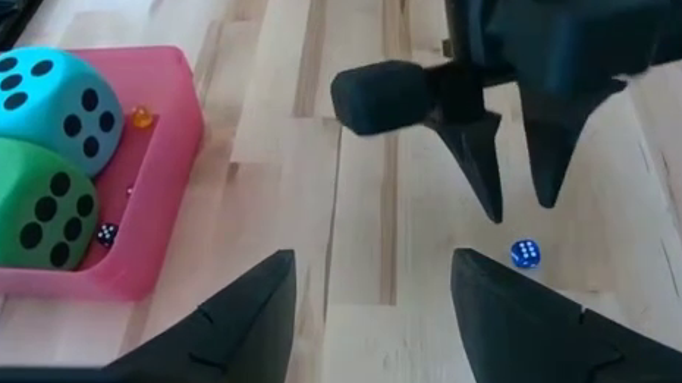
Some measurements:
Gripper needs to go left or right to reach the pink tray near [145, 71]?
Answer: Left
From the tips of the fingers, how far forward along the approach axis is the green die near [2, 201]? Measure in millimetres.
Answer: 158 mm
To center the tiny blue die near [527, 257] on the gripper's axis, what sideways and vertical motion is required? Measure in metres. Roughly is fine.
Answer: Right: 0.11 m, down: 0.09 m
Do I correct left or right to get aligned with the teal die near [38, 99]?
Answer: Left
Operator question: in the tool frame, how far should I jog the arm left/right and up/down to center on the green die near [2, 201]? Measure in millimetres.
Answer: Left: 205 mm, down: 49 mm
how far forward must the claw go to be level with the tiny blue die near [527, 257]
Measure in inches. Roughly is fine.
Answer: 6 in
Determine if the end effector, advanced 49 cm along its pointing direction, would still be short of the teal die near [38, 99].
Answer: No
